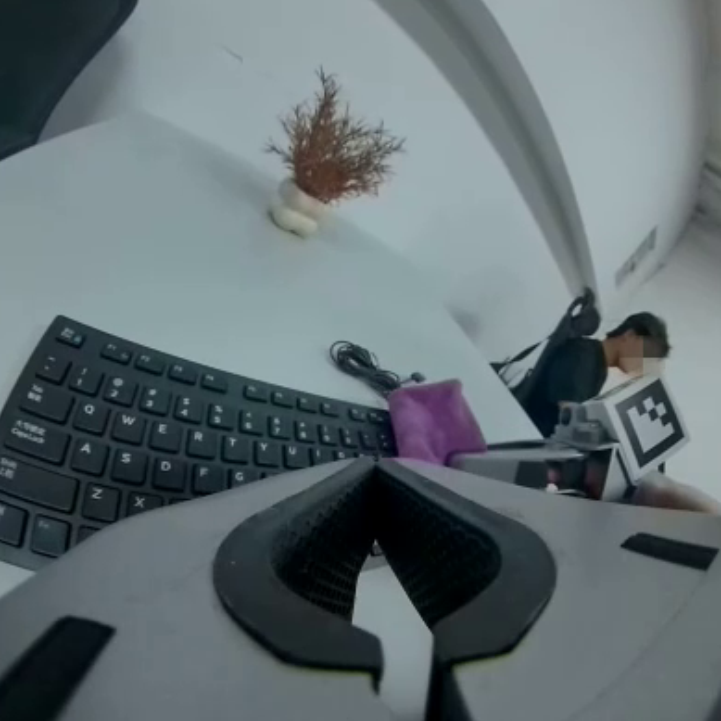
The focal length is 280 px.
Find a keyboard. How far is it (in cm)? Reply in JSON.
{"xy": [145, 447], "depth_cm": 10.8}
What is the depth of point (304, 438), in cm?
17.4
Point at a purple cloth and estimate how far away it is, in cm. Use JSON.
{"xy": [432, 421], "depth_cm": 24.3}
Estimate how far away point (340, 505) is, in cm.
8.0
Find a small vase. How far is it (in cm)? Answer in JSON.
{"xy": [297, 214], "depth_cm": 48.5}
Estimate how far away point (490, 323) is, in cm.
179.8
